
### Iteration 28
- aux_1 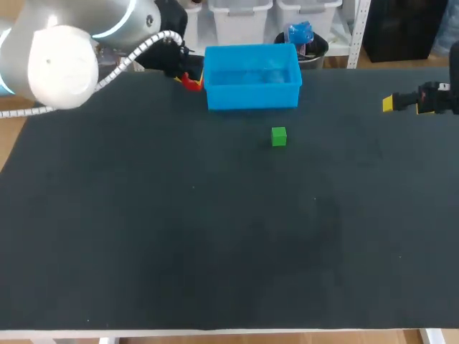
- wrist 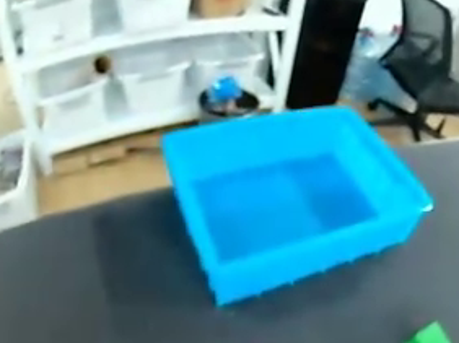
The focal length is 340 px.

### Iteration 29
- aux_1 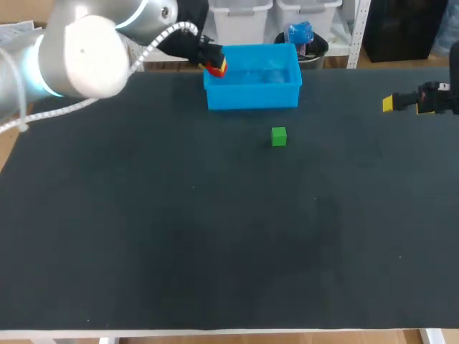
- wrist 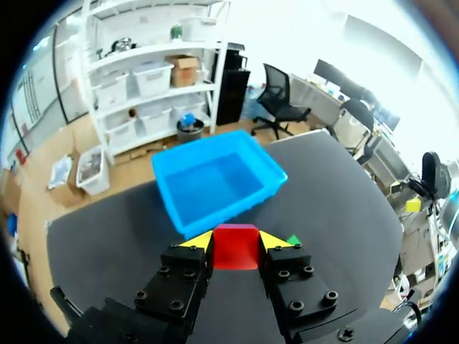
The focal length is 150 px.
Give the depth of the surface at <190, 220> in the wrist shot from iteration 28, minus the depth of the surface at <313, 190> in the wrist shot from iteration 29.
-11.6 cm

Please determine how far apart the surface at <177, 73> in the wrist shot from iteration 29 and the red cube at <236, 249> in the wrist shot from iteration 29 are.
roughly 127.5 cm

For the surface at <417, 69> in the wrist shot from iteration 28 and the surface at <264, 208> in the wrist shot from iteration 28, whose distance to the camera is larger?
the surface at <417, 69> in the wrist shot from iteration 28

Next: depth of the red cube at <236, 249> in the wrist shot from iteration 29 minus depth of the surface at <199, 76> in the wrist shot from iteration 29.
roughly -105.6 cm

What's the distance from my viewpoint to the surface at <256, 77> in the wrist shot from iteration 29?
roughly 181.5 cm

